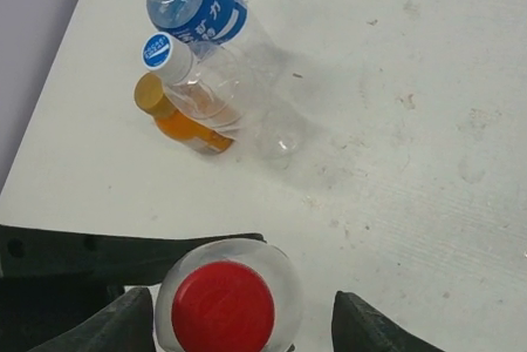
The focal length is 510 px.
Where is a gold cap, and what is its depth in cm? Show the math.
Position in the image: (145, 90)
Endpoints: (140, 78), (162, 118)
Size in the image = sqrt((162 - 140)^2 + (118 - 78)^2) = 46 px
Physical size ≈ 4.4 cm
Distance = focal length * physical size / size in the image = 510 * 4.4 / 46 = 48.8 cm
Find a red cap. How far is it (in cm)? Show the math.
Position in the image: (224, 303)
Endpoints: (171, 313), (274, 313)
Size in the image = 274 - 171 = 103 px
Physical size ≈ 3.2 cm
Distance = focal length * physical size / size in the image = 510 * 3.2 / 103 = 15.8 cm
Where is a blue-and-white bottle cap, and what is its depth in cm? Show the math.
Position in the image: (169, 59)
Endpoints: (146, 41), (188, 73)
Size in the image = sqrt((188 - 146)^2 + (73 - 41)^2) = 53 px
Physical size ≈ 3.8 cm
Distance = focal length * physical size / size in the image = 510 * 3.8 / 53 = 36.6 cm
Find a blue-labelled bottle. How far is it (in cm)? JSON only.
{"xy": [197, 9], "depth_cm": 42.0}
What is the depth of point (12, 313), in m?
0.203
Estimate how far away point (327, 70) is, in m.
0.535
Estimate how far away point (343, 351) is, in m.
0.129
